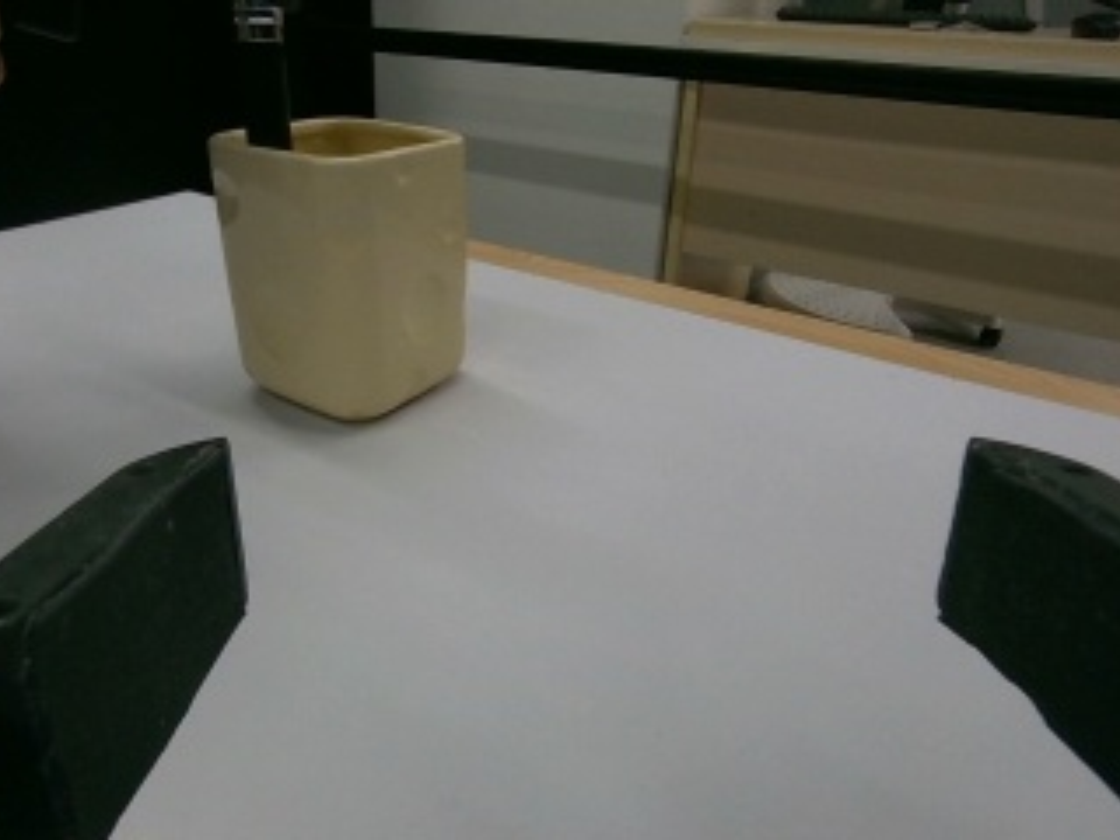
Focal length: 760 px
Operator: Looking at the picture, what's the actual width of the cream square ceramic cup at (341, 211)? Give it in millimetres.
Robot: I'd put it at 95 mm.
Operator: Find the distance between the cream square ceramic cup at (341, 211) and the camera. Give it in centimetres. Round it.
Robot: The depth is 27 cm.
